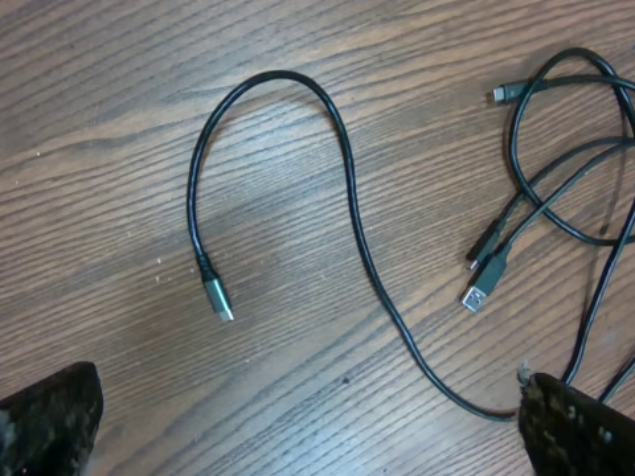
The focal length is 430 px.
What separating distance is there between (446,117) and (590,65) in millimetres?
112

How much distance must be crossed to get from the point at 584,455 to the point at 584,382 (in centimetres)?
27.7

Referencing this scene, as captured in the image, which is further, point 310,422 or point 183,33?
point 310,422

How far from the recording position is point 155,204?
0.822ft

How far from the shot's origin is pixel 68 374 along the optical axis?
8.4 cm

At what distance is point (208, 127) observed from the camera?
0.820ft

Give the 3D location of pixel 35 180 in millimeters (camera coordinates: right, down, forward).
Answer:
(-159, -32, 240)

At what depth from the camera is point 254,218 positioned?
260 millimetres

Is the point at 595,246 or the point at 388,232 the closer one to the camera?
the point at 388,232

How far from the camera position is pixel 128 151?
0.247 m

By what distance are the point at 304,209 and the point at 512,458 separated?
0.226 meters

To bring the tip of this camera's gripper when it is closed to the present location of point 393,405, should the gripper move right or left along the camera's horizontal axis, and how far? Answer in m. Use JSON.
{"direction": "right", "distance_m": 0.051}

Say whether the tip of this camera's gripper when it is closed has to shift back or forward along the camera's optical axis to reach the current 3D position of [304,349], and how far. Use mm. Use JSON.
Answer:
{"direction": "forward", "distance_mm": 174}

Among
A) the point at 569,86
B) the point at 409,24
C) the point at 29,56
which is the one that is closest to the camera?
the point at 29,56

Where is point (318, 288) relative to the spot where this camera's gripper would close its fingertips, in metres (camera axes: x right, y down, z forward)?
(0.001, -0.002, 0.174)

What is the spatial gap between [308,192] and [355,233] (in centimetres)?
3.9

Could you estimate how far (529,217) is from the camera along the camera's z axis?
282 mm

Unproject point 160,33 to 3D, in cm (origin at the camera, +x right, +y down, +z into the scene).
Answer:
(-9.0, -11.7, 24.6)

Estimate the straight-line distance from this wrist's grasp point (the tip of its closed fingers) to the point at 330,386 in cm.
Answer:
18.9

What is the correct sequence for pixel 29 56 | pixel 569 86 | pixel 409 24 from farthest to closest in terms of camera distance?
1. pixel 569 86
2. pixel 409 24
3. pixel 29 56

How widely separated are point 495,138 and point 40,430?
283 mm

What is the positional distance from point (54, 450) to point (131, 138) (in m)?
0.201

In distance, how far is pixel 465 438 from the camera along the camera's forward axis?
29.0cm

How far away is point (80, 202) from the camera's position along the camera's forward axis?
24.4cm

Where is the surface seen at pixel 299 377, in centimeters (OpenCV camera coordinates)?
(-1.1, 8.8, 27.0)

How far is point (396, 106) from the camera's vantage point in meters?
0.270

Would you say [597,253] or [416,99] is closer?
[416,99]
